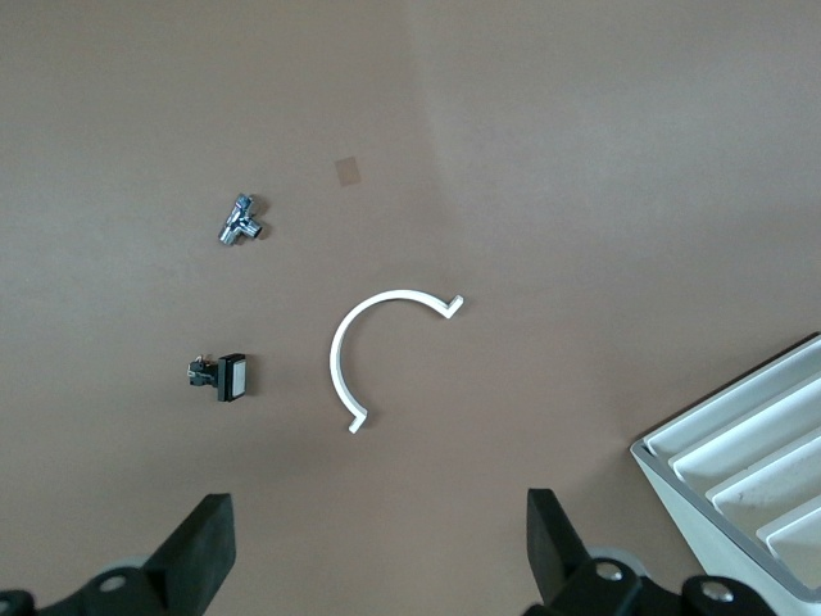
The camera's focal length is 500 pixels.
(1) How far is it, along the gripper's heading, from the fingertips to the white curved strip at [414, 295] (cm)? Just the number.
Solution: 40.8
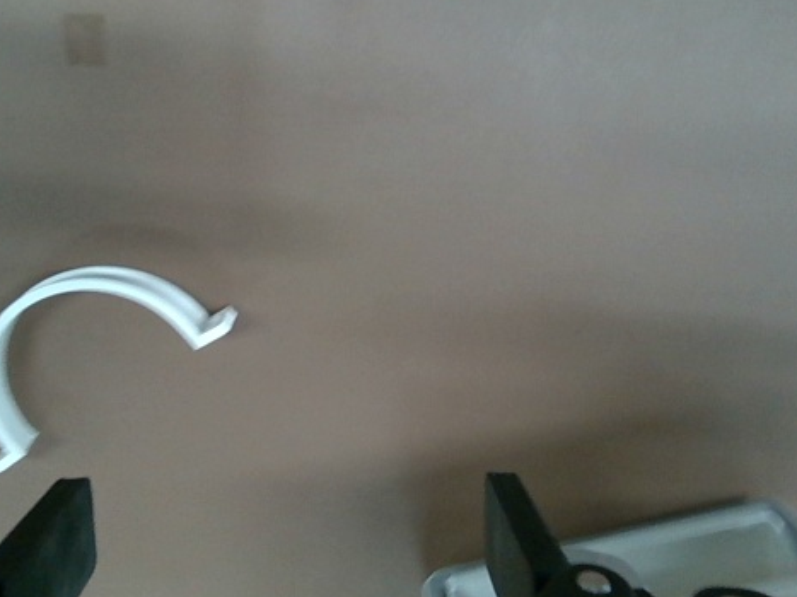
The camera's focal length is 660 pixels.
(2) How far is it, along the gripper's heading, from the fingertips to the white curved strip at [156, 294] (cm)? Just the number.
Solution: 26.5
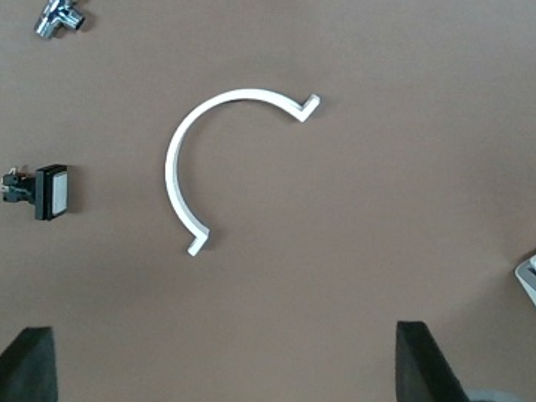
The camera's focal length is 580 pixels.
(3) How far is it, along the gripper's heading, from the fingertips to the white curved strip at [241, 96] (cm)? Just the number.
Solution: 40.9
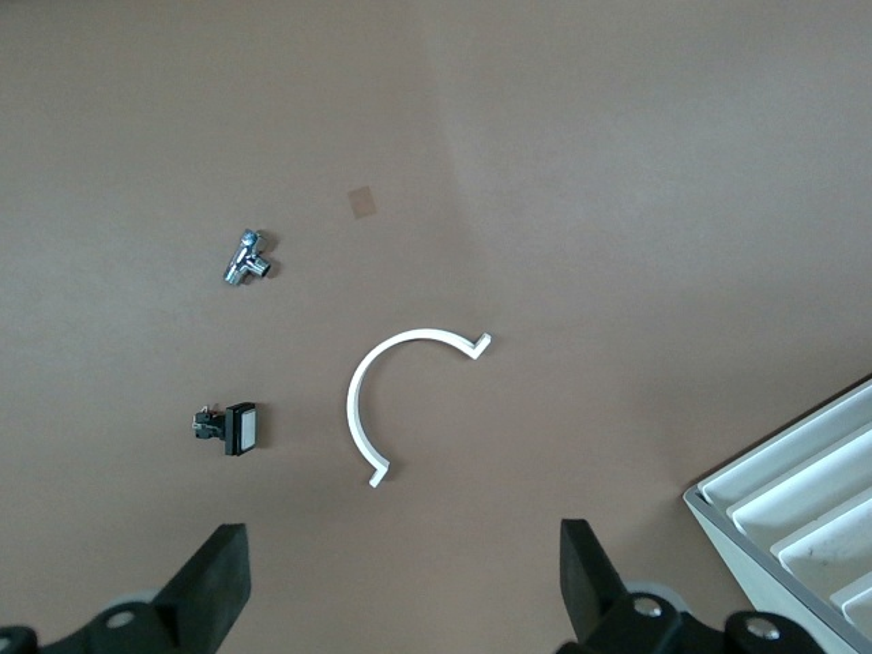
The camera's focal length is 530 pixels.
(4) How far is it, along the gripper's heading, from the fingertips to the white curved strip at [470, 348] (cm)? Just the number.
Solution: 38.2
